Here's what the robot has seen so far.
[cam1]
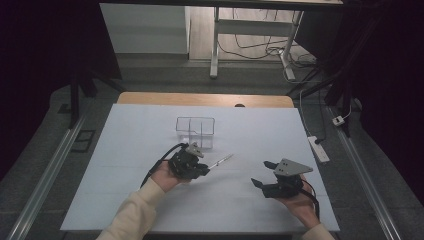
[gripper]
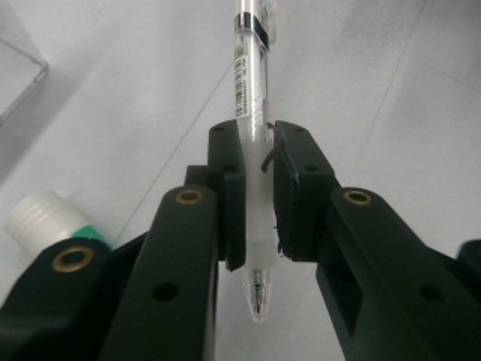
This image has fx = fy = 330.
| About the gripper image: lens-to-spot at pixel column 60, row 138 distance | 16.7 cm |
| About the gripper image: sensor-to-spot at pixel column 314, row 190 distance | 8.1 cm |
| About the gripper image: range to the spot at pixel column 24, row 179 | 15.8 cm |
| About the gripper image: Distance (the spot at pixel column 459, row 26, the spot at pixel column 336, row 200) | 23.4 cm |
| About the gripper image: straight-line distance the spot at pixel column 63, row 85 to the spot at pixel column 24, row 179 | 5.7 cm |
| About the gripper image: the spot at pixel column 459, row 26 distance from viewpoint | 23.3 cm |
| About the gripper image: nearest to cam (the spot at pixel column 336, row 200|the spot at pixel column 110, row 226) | The spot at pixel column 336, row 200 |
